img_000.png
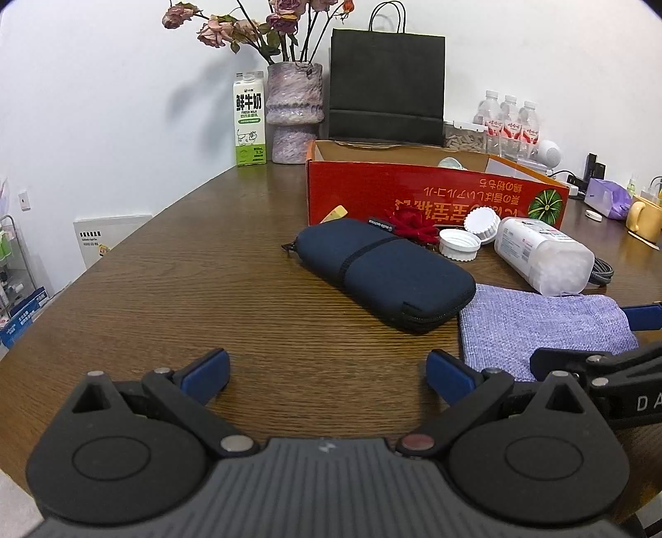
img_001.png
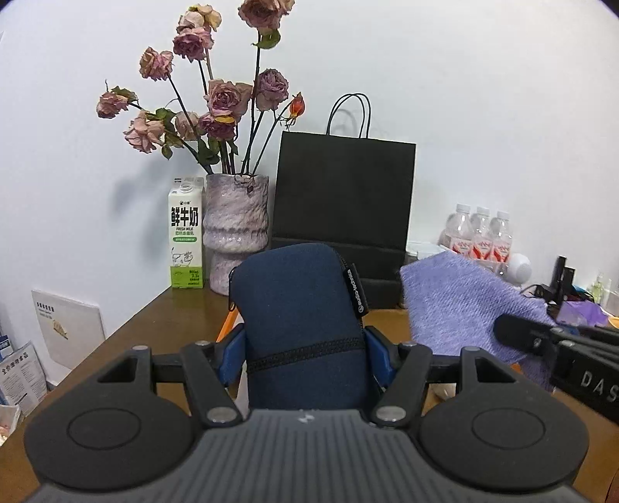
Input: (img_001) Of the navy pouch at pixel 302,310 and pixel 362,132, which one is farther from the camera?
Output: pixel 362,132
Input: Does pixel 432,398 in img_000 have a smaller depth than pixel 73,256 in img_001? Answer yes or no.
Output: yes
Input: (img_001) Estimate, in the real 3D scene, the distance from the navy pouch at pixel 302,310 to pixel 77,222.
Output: approximately 0.891 m
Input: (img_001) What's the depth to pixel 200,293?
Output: approximately 0.576 m
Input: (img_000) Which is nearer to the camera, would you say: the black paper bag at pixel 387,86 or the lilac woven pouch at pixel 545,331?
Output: the lilac woven pouch
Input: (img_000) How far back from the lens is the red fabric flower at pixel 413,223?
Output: approximately 0.269 m
